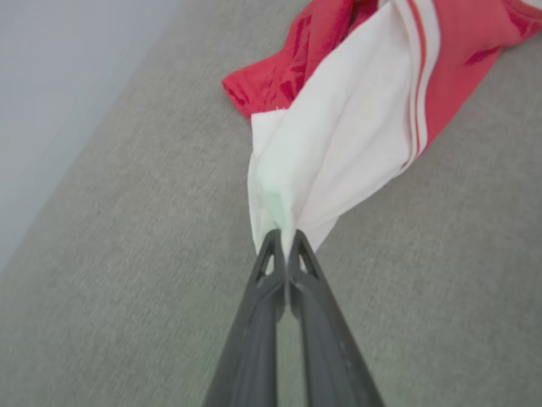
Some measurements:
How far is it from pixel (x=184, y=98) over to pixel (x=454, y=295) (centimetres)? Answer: Straight line: 25.5 centimetres.
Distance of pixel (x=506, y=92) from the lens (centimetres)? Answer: Pixel (x=506, y=92) sits about 19.3 centimetres away.
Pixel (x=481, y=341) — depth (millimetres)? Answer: Roughly 151 millimetres from the viewpoint.
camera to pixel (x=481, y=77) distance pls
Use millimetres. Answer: I'd estimate 193 millimetres.
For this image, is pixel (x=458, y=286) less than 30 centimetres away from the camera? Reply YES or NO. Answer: YES
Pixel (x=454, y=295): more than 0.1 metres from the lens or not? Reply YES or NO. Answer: YES
